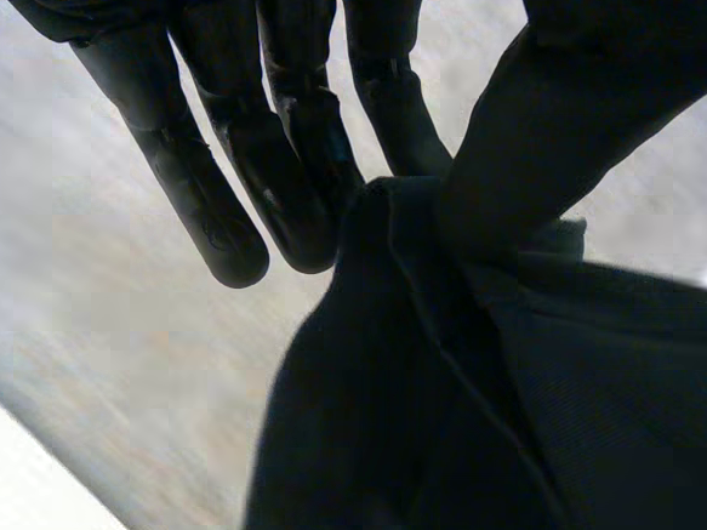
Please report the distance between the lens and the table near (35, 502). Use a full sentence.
Relative to the camera, the table near (35, 502) sits at a depth of 64.0 cm.
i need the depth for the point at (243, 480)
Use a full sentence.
The distance between the camera and the point at (243, 480) comes out to 72.4 cm.
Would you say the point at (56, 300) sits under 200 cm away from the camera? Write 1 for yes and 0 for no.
1
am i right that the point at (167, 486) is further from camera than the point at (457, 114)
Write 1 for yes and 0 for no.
0
